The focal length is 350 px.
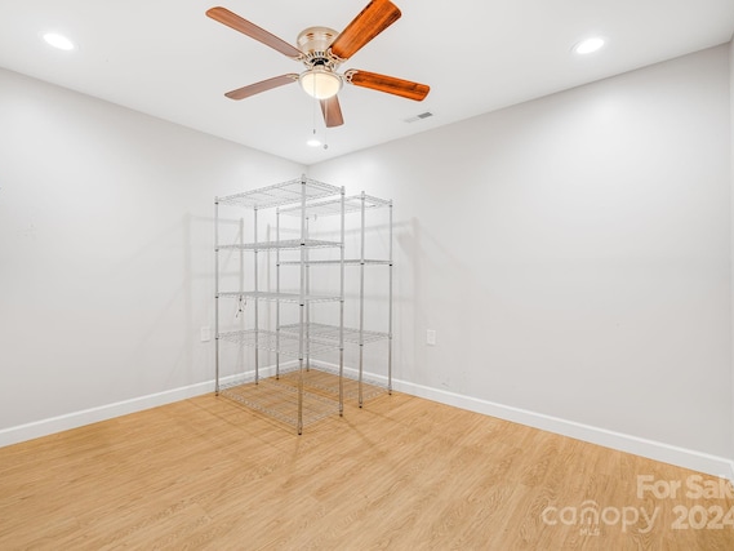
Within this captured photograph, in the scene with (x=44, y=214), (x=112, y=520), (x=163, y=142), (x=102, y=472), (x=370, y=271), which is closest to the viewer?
(x=112, y=520)

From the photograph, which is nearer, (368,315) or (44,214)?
(44,214)

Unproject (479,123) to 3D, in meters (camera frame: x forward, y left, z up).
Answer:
(2.88, -0.91, 1.24)

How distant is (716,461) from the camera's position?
2.00m

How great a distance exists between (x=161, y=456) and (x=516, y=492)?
207 centimetres

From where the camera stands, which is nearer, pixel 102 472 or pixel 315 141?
pixel 102 472

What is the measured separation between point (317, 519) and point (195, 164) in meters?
2.94

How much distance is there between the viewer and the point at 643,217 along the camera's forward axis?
2.20m

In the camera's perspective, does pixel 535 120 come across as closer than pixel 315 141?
Yes

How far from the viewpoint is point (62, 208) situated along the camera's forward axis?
239 cm

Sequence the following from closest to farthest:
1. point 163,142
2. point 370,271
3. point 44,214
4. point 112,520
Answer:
point 112,520 < point 44,214 < point 163,142 < point 370,271

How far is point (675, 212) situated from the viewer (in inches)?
83.0

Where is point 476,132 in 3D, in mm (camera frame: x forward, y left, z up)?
(2891, -894, 1176)

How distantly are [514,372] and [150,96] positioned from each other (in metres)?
3.40

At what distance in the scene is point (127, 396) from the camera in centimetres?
271

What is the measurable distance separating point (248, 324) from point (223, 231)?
0.96 m

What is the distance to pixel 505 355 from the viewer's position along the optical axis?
2740 millimetres

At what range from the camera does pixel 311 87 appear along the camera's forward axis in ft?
5.98

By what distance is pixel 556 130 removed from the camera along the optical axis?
251 centimetres

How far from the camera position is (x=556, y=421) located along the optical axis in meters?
2.50

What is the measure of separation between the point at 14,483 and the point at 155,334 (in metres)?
1.22

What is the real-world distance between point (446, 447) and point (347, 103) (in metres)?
2.53

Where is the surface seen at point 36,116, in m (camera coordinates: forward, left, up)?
(2.28, 2.23, 1.07)
